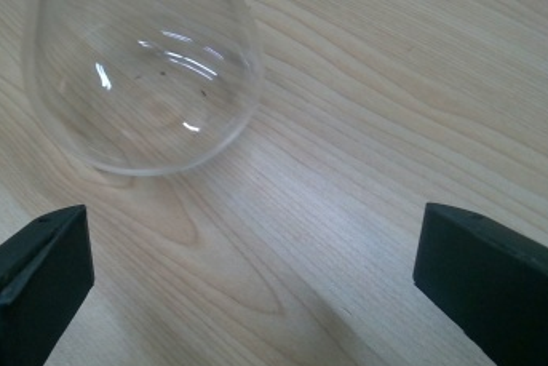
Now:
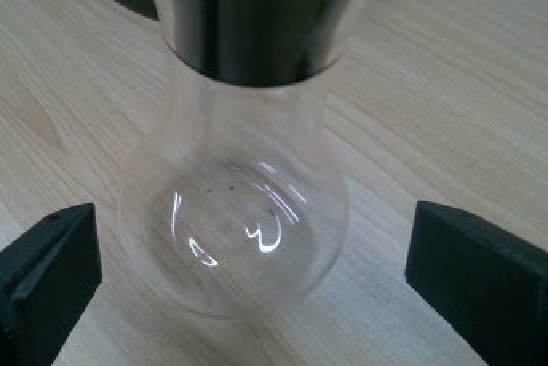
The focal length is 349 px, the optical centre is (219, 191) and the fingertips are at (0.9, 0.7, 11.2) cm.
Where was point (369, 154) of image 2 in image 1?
[306, 41]
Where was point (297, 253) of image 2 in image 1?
[224, 125]
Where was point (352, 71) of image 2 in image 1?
out of view
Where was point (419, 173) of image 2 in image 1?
[356, 56]
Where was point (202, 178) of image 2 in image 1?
[130, 64]
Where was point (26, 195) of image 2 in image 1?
out of view
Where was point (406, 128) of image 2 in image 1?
[345, 19]
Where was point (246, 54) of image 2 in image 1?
out of view
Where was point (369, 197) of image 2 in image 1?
[304, 78]
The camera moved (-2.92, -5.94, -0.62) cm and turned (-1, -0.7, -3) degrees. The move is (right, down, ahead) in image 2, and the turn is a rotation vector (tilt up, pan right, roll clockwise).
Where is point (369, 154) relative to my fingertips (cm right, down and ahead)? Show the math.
In image 1: (306, 41)
Lens distortion: small
Corrected for the turn = (306, 41) rotated by (1, 0.7, 3) degrees = (319, 38)
Shift in y = 38 - 154 = -116 px
Pixels from centre = 38 - 191 = -153 px
Depth = (focal length × move down - pixels from centre × move ahead) / shift = (349 × (-5.94) - (-153) × (-0.62)) / (-116) = (-2073.06 - 94.86) / (-116) = -2167.92 / (-116) = 18.7 cm
Right of the camera = (x - centre x) × depth / focal length = (369 - 219) × 18.7 / 349 = 8.0 cm
Down from the camera = (y - centre y) × depth / focal length = (154 - 191) × 18.7 / 349 = -2.0 cm
Offset = (right, down, depth) - fingertips = (8.0, -2.0, 18.7) - (0.9, 0.7, 11.2) = (7.1, -2.7, 7.5) cm
Between the fingers? no
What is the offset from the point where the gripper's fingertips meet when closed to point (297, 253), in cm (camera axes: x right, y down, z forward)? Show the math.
In image 1: (224, 125)
Lens distortion: small
Corrected for the turn = (224, 125) rotated by (1, 0.7, 3) degrees = (232, 119)
Shift in y = 119 - 253 = -134 px
Pixels from centre = 119 - 191 = -72 px
Depth = (focal length × move down - pixels from centre × move ahead) / shift = (349 × (-5.94) - (-72) × (-0.62)) / (-134) = (-2073.06 - 44.64) / (-134) = -2117.7 / (-134) = 15.8 cm
Right of the camera = (x - centre x) × depth / focal length = (297 - 219) × 15.8 / 349 = 3.5 cm
Down from the camera = (y - centre y) × depth / focal length = (253 - 191) × 15.8 / 349 = 2.8 cm
Offset = (right, down, depth) - fingertips = (3.5, 2.8, 15.8) - (0.9, 0.7, 11.2) = (2.6, 2.1, 4.6) cm
Between the fingers? no
